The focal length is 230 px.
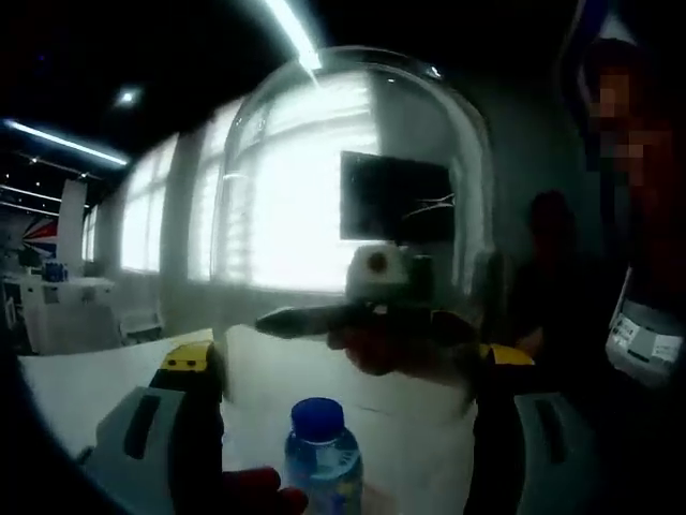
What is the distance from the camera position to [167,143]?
77.11 inches
